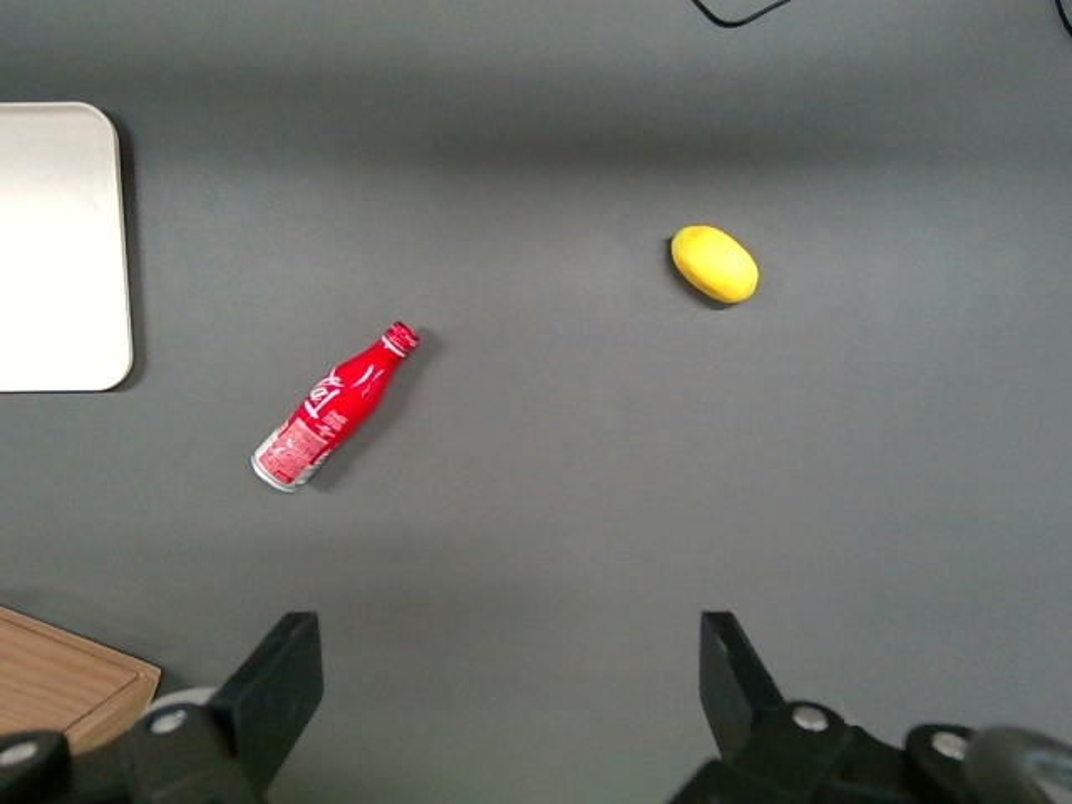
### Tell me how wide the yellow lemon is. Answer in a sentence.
I'd say 4.7 cm.

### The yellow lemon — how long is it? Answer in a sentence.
It measures roughly 7.9 cm.

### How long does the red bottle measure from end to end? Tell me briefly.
18.1 cm end to end.

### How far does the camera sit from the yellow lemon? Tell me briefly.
Around 53.8 cm.

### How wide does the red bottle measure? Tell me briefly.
4.5 cm

